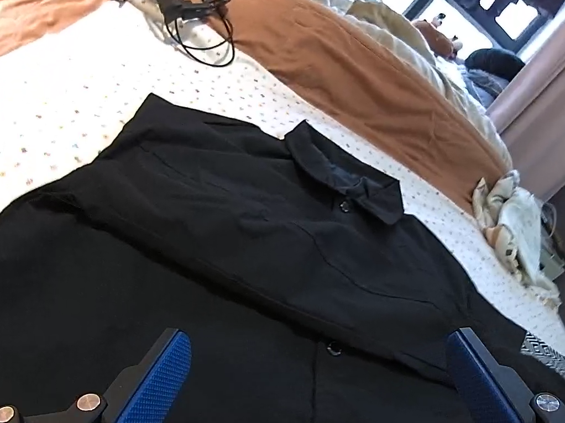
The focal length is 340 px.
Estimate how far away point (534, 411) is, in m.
0.064
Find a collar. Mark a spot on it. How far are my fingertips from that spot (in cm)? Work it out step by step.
Where the fingertips would meet: pixel (315, 321), depth ≈ 13.1 cm
Collar: pixel (318, 156), depth ≈ 41.3 cm
Forward = object depth - fingertip depth = 41.3 - 13.1 = 28.2 cm
Right of the fingertips ≈ 0.3 cm
Down from the fingertips ≈ -13.0 cm
Total distance = √(forward² + right² + down²) = √(28.2² + 0.3² + (-13.0)²) = 31.1 cm
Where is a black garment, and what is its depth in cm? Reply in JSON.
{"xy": [318, 303], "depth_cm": 25.4}
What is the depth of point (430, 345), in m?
0.301
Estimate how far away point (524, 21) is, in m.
1.780
